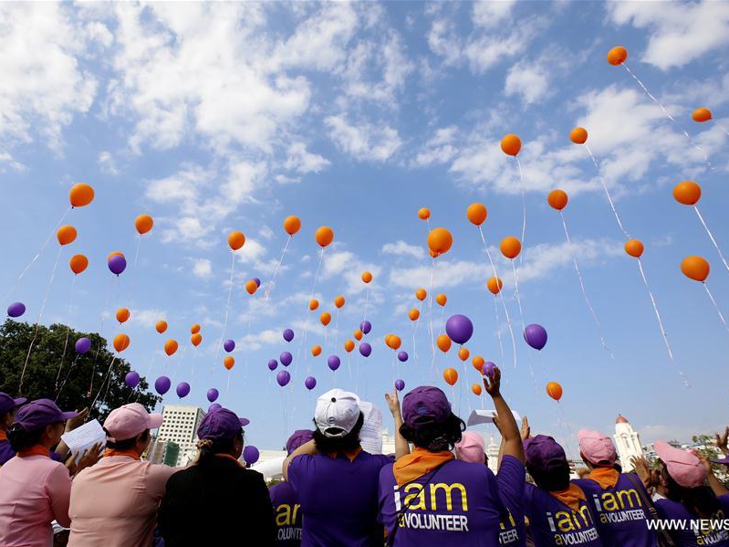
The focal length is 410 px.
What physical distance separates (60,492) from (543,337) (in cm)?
659

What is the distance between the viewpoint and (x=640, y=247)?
24.8ft

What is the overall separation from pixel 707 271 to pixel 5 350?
21.5 m

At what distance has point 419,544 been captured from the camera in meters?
1.59

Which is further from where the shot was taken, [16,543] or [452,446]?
[16,543]

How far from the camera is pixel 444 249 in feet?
23.4

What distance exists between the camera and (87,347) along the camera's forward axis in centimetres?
1179

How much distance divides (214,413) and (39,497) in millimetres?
1111

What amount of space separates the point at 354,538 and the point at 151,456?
12.0 ft

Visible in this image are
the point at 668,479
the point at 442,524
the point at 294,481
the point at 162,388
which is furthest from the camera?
the point at 162,388

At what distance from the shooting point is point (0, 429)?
284 cm

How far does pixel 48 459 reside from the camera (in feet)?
7.63

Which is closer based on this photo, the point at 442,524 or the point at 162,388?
the point at 442,524

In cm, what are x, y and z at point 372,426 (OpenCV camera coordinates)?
(5, 78, 210)

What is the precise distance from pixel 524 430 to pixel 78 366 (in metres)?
19.2

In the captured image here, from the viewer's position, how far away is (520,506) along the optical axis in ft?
5.85

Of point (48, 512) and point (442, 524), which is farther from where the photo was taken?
point (48, 512)

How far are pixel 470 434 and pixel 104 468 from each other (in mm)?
2049

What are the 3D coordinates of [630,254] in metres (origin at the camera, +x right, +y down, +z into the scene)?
(5.02, -0.35, 7.61)

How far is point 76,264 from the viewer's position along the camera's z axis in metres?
9.10

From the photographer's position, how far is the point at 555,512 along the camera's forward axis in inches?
87.3

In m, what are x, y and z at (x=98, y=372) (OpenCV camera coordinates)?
(-11.06, 4.14, 17.55)

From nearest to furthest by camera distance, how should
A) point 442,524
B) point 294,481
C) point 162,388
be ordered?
point 442,524 < point 294,481 < point 162,388
